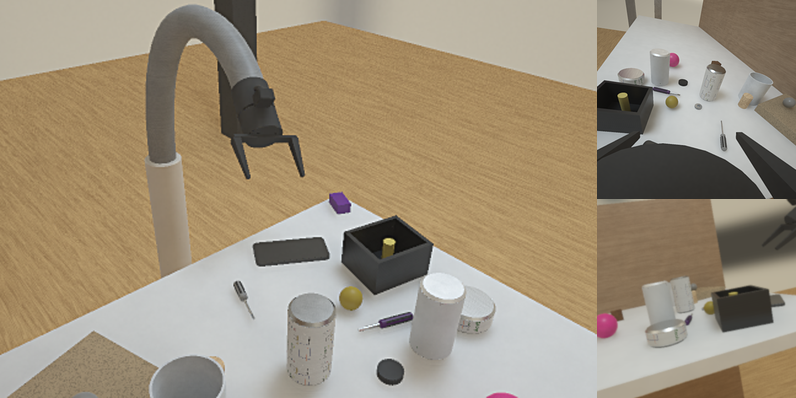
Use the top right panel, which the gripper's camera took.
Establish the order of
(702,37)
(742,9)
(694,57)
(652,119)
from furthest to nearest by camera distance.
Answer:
(702,37)
(742,9)
(694,57)
(652,119)

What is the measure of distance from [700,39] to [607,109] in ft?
3.769

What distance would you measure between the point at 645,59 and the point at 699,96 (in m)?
0.363

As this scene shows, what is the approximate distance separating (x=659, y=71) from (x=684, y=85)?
0.377ft

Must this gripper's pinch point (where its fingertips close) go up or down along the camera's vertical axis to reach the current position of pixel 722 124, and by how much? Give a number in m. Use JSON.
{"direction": "down", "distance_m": 0.039}

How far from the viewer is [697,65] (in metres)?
0.664

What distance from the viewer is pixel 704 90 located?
0.412 metres

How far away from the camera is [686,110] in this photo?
0.376m

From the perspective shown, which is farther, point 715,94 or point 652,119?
point 715,94

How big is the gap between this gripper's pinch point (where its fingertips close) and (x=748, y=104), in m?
0.362

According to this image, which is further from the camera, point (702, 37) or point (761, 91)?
point (702, 37)

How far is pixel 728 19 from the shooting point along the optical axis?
104.6 centimetres

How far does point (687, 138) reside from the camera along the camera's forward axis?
0.992ft

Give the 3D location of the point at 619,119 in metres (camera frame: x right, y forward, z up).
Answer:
(-0.164, 0.248, -0.043)

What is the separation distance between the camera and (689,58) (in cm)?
72.3

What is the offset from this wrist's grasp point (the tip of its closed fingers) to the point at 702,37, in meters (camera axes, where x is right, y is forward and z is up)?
(0.076, 1.119, 0.698)

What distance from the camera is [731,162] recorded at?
277mm

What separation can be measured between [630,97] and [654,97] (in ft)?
0.244

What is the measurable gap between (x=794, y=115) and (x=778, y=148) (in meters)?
0.168

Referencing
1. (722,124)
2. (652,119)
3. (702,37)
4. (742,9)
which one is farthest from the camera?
(702,37)

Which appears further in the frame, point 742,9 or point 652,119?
point 742,9

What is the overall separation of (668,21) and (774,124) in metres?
1.767

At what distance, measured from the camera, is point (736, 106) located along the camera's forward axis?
1.474ft

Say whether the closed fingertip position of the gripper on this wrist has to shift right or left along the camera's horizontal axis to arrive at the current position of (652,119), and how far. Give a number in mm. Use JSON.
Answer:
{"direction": "left", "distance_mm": 112}

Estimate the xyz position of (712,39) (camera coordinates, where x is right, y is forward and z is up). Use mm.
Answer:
(175, 1288, 666)

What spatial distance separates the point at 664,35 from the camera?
3.343 ft

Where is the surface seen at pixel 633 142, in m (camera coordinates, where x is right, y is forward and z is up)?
(-0.062, 0.115, -0.043)
